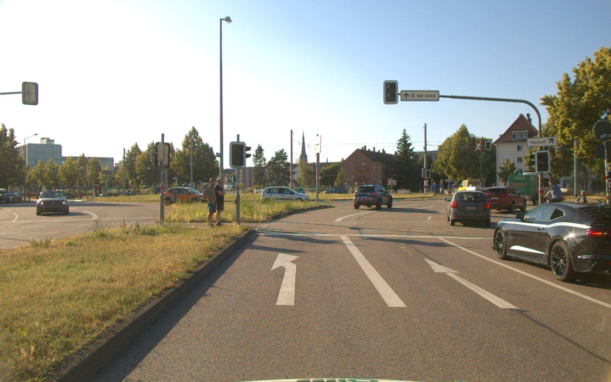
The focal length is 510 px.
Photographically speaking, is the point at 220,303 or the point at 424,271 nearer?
the point at 220,303

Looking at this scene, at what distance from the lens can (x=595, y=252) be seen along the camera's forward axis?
322 inches

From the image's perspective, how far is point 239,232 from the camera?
1514cm

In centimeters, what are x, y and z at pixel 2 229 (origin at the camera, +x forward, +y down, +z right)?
(2140, 166, -1285)

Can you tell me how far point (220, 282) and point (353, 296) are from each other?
220 cm

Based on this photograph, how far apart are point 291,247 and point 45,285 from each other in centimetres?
684

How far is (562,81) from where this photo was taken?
104 ft

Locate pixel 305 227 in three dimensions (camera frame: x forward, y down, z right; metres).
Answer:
(19.58, 1.45, -0.20)

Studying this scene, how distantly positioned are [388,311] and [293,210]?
23359 millimetres

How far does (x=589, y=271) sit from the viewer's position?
8.38m

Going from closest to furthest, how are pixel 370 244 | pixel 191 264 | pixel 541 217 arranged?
pixel 191 264
pixel 541 217
pixel 370 244

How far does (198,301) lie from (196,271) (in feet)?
4.80

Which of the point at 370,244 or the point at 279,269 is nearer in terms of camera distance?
the point at 279,269

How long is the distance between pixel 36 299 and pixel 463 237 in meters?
13.2

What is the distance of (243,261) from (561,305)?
19.3 feet

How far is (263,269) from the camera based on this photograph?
962 centimetres

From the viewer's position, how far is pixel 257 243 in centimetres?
1411

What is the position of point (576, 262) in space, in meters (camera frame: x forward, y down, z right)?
(8.81, 1.22, 4.57)

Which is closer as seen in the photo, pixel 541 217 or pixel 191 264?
pixel 191 264

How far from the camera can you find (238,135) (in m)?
20.5

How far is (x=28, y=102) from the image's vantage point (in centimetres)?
2317

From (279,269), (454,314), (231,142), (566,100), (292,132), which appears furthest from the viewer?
(292,132)

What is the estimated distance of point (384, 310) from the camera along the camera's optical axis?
6553 mm
